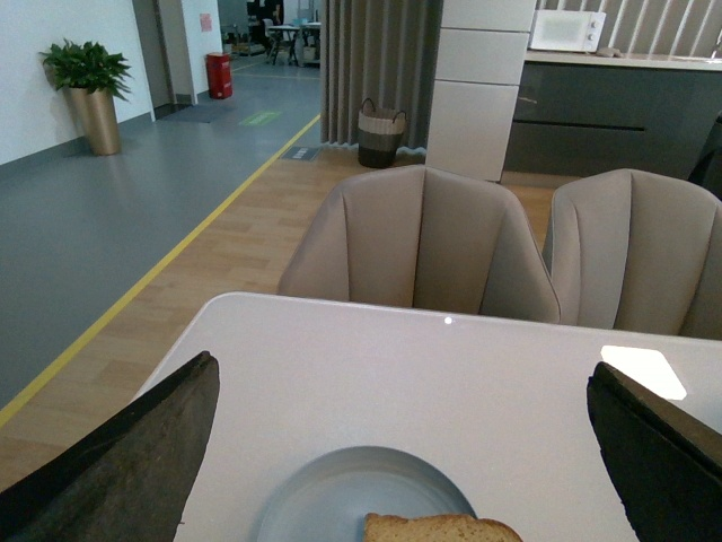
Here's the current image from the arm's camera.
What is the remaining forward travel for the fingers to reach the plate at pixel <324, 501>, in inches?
Something like 7.8 in.
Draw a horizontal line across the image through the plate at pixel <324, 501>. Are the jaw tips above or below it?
In the image, the jaw tips are above the plate at pixel <324, 501>.
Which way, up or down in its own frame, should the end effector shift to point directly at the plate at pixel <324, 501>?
In gripper coordinates, the vertical direction toward the plate at pixel <324, 501> is down.
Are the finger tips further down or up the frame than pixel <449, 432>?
The finger tips are further up in the frame.
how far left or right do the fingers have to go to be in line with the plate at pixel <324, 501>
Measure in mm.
45 mm left to line up with the plate at pixel <324, 501>.
